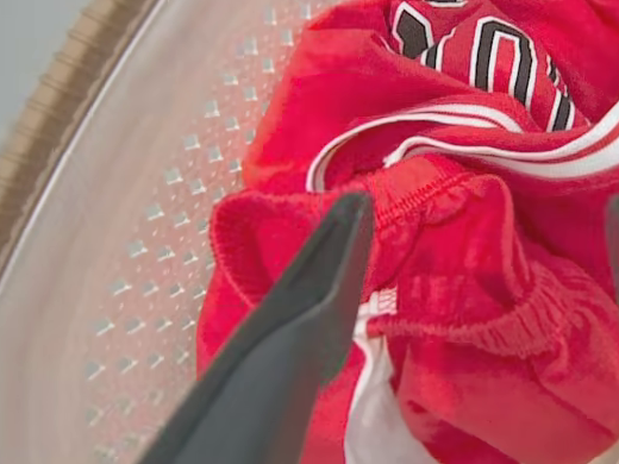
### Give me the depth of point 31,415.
Roughly 16.8 centimeters from the viewpoint.

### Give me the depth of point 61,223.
Roughly 16.8 centimeters from the viewpoint.

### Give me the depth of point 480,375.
Roughly 17.4 centimeters from the viewpoint.

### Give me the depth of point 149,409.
Roughly 20.1 centimeters from the viewpoint.

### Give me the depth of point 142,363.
Roughly 20.2 centimeters from the viewpoint.

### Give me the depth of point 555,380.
Roughly 16.9 centimeters from the viewpoint.

